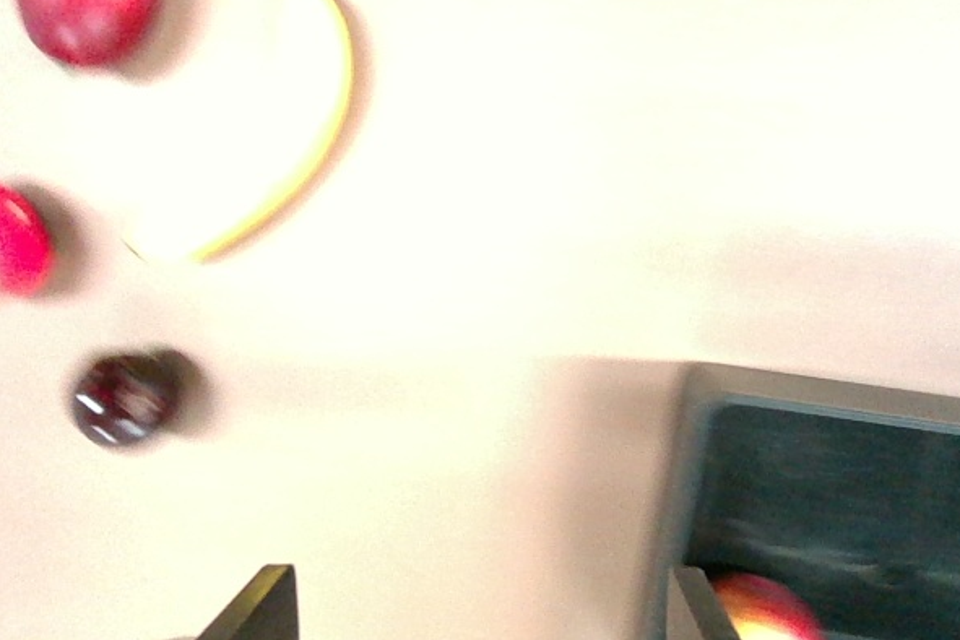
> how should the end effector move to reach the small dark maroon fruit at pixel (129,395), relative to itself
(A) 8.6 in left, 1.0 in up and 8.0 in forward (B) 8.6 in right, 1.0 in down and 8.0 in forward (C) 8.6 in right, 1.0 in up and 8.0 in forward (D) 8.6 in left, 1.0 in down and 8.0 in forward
A
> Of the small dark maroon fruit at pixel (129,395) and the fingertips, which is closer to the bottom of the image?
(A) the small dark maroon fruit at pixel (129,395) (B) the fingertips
B
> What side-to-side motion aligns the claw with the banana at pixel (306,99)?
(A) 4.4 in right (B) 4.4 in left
B
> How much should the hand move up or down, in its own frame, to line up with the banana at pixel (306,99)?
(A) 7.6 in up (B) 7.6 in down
A
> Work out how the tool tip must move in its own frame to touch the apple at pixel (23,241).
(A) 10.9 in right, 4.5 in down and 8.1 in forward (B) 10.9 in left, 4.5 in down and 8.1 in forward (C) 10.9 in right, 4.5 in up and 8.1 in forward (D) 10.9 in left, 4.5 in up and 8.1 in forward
D
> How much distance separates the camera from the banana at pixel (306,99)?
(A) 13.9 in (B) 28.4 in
A
